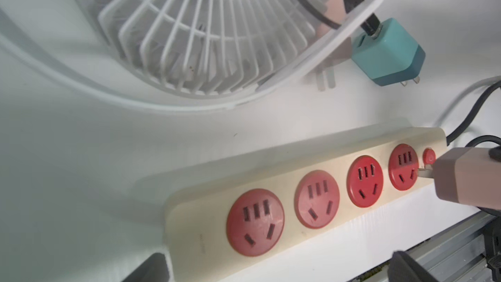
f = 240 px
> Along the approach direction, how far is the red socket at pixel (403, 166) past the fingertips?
10.2 cm
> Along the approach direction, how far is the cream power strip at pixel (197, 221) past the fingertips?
3.0 cm
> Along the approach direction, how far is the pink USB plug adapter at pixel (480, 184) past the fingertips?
4.7 cm
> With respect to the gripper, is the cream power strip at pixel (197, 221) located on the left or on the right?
left
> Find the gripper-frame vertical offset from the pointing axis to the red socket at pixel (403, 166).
down: 2.9 cm
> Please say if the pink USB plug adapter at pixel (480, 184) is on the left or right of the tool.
right
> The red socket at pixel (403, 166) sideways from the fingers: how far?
right: 10.7 cm
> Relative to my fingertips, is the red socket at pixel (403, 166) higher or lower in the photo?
higher
